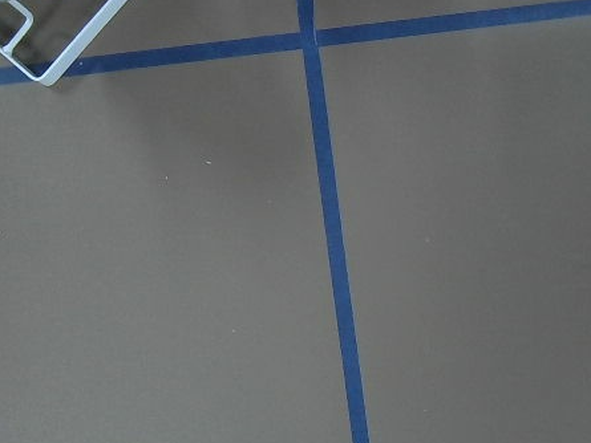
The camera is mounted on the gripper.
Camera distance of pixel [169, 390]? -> 14.5 inches.
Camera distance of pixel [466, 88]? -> 14.2 inches.
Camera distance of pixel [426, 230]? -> 14.3 inches.
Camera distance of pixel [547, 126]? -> 14.1 inches.
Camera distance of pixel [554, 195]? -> 14.1 inches.
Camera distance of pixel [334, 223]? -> 14.3 inches.
